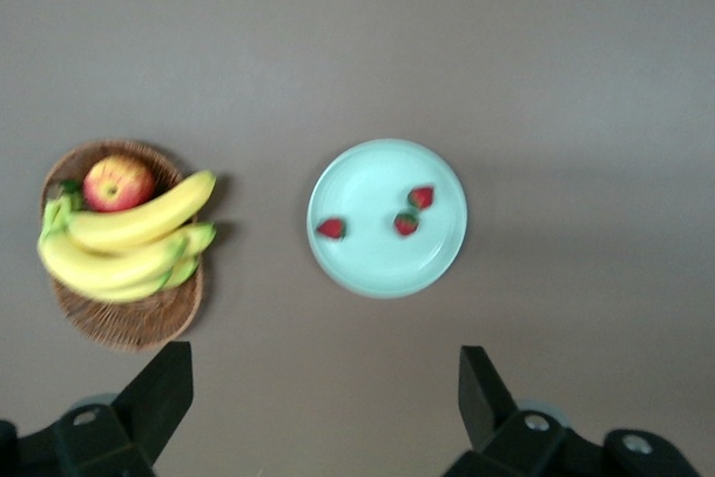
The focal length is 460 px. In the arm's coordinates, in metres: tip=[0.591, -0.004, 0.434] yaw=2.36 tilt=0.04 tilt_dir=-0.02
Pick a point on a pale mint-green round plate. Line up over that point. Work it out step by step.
Pale mint-green round plate: pixel (363, 188)
Spot straight below the gripper: (357, 208)
Gap right in the picture ≈ 0.008 m
Gap up in the picture ≈ 0.026 m
Picture right, in the arm's axes = (cos(yaw), sin(yaw)) = (cos(2.36), sin(2.36)) = (-0.710, 0.704)
Picture up, in the arm's axes = (-sin(yaw), cos(yaw)) = (-0.704, -0.710)
Move = gap right × picture right + gap up × picture up = 0.008 × (-0.710, 0.704) + 0.026 × (-0.704, -0.710) = (-0.024, -0.013) m
New position = tip + move = (0.591, -0.004) + (-0.024, -0.013) = (0.567, -0.017) m
Distance to move = √((-0.024)² + (-0.013)²) = 0.027 m
Lined up to begin with (within 0.02 m)? 0.027 ≥ 0.02, so no
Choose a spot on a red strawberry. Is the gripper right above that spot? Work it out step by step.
Red strawberry: pixel (334, 227)
Spot straight below the gripper: (357, 208)
Gap right in the picture ≈ -0.030 m
Gap up in the picture ≈ -0.021 m
Picture right, in the arm's axes = (cos(yaw), sin(yaw)) = (cos(2.36), sin(2.36)) = (-0.710, 0.704)
Picture up, in the arm's axes = (-sin(yaw), cos(yaw)) = (-0.704, -0.710)
Move = gap right × picture right + gap up × picture up = -0.030 × (-0.710, 0.704) + (-0.021) × (-0.704, -0.710) = (0.036, -0.006) m
New position = tip + move = (0.591, -0.004) + (0.036, -0.006) = (0.627, -0.010) m
Distance to move = √(0.036² + (-0.006)²) = 0.036 m
Lined up (within 0.02 m)? 0.036 ≥ 0.02, so no
